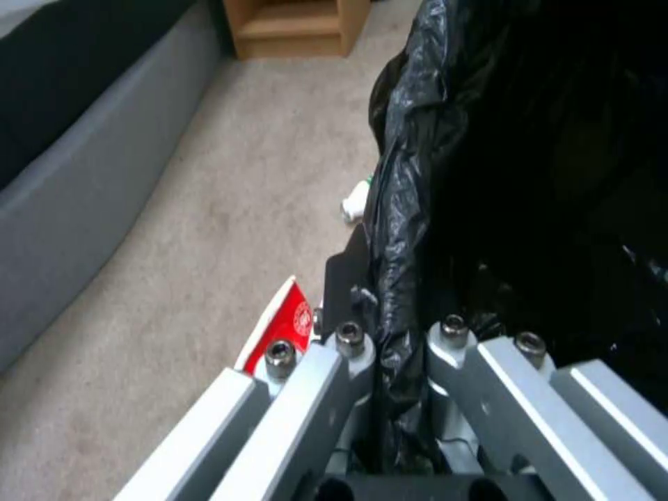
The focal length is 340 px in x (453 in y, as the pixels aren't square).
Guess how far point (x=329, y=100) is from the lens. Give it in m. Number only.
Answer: 0.904
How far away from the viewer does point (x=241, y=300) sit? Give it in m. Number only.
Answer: 0.572
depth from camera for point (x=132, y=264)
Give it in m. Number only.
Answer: 0.670
